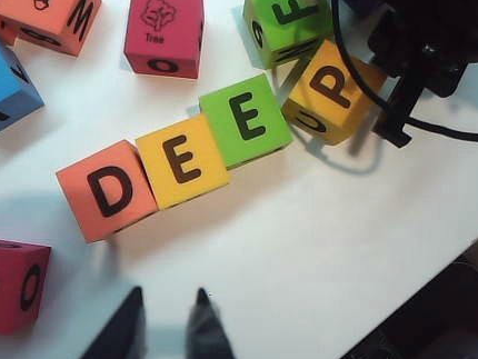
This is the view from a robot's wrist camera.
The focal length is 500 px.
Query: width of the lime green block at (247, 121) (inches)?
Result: 1.9 inches
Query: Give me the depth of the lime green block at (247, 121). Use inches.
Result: 13.3 inches
